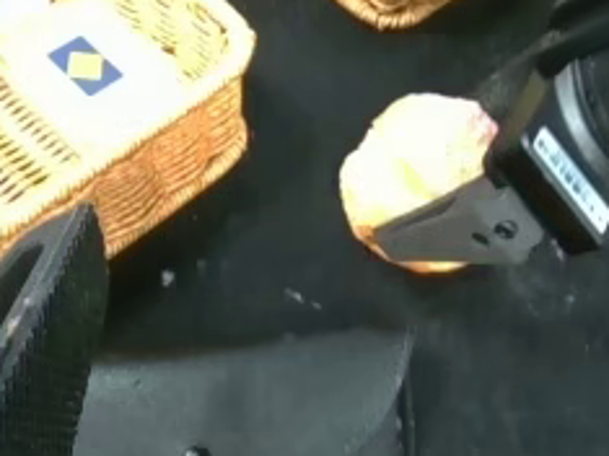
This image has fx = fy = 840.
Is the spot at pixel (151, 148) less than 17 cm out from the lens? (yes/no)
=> no
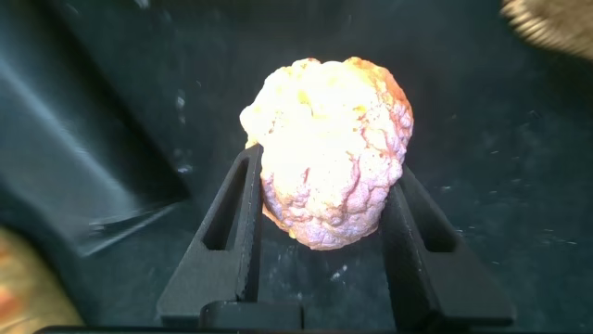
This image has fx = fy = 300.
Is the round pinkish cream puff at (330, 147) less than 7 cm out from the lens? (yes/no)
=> no
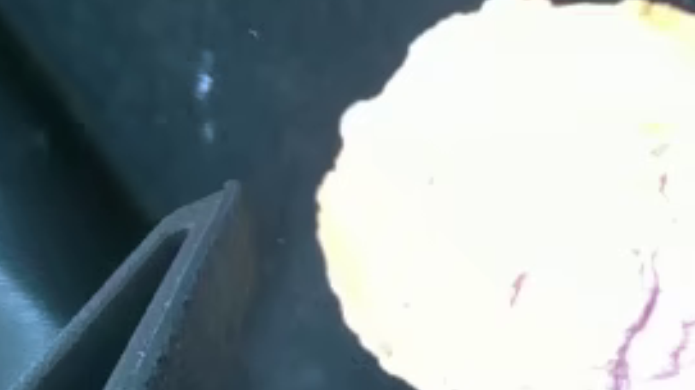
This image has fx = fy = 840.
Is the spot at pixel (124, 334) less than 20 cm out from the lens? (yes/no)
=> yes
